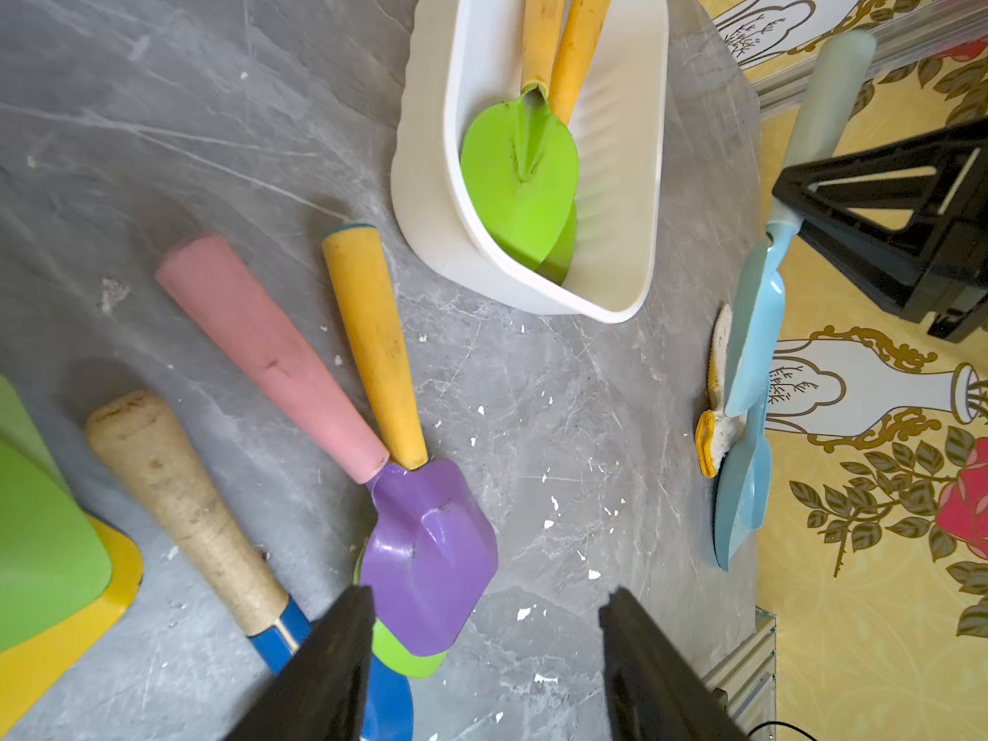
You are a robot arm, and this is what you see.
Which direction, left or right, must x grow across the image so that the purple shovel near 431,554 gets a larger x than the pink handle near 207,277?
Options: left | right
right
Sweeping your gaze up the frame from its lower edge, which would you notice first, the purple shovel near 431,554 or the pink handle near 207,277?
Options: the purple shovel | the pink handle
the purple shovel
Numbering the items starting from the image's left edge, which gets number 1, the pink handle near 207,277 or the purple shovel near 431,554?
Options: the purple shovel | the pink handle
the pink handle
